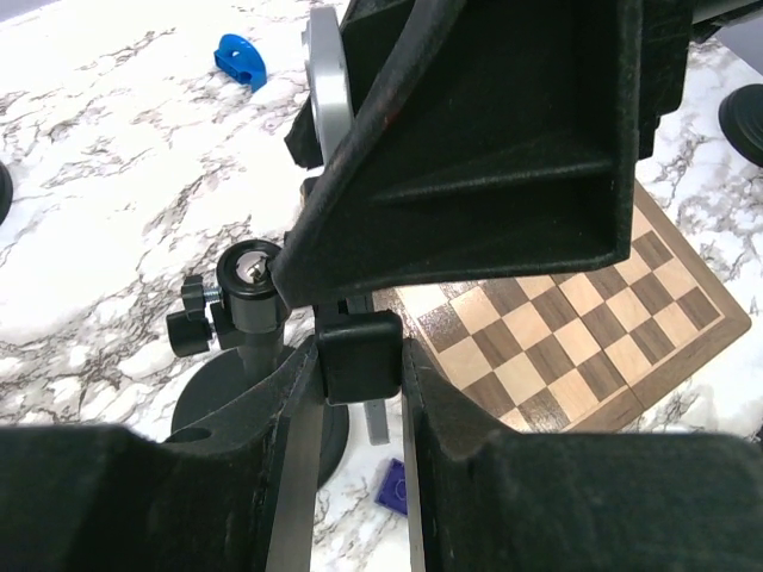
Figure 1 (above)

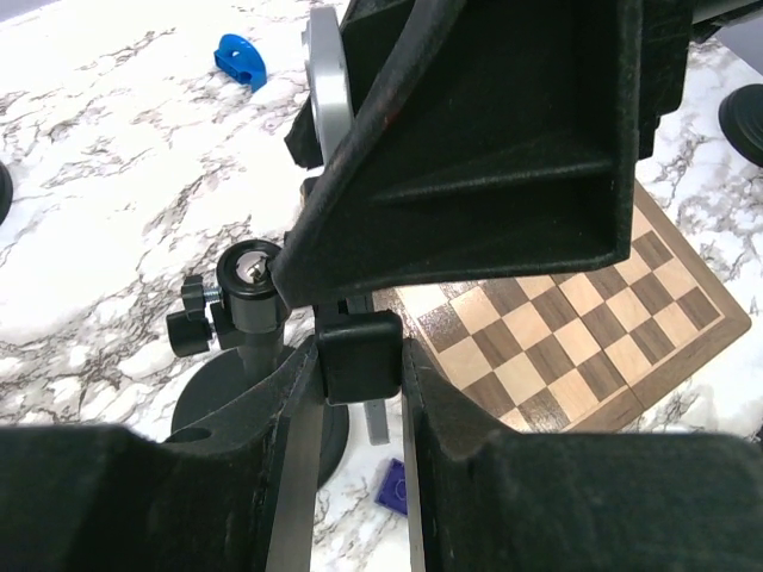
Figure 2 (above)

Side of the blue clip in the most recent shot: left.
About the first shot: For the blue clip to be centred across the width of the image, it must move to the right.
